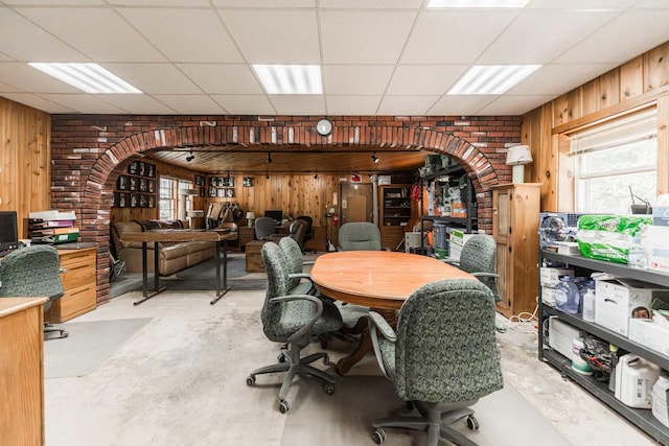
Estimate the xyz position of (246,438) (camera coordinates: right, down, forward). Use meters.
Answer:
(-0.49, 1.19, 1.65)

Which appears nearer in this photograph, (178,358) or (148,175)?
(178,358)

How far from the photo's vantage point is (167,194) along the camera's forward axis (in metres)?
7.88

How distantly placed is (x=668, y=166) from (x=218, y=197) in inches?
376

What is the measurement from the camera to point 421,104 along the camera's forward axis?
3.62 m

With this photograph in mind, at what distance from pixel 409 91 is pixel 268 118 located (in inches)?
73.8

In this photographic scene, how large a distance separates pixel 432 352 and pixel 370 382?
1.15 meters

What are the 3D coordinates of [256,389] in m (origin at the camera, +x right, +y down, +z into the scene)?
(-0.55, 1.18, 2.13)

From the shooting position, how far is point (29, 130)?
3676 millimetres

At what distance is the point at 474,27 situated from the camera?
209cm

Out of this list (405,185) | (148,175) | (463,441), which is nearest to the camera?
(463,441)

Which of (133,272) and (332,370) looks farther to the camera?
(133,272)

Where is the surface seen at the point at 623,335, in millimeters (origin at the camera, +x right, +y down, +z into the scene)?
(1821, 711, 1881)

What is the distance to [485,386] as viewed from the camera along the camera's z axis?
130 centimetres

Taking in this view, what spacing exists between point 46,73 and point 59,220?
1705 mm

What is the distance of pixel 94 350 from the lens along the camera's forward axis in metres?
2.70

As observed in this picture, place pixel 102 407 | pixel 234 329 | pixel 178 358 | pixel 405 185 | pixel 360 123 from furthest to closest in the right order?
1. pixel 405 185
2. pixel 360 123
3. pixel 234 329
4. pixel 178 358
5. pixel 102 407

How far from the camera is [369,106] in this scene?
365cm

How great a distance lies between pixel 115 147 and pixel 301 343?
3787mm

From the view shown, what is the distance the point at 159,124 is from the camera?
13.0 ft

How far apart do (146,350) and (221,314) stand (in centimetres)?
100

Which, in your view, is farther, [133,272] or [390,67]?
[133,272]

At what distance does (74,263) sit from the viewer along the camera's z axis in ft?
11.4
